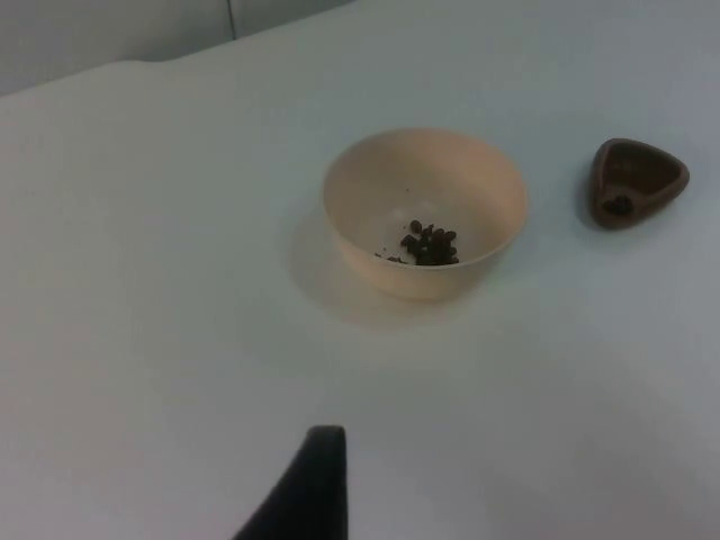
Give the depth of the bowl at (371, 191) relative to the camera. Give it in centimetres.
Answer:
53.9
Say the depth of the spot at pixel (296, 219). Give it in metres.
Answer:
0.562
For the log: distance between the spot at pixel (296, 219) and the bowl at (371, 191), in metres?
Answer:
0.068
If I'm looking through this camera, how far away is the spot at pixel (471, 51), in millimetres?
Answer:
726
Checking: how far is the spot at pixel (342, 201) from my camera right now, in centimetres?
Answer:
50.8
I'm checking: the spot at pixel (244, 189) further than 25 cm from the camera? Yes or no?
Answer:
yes
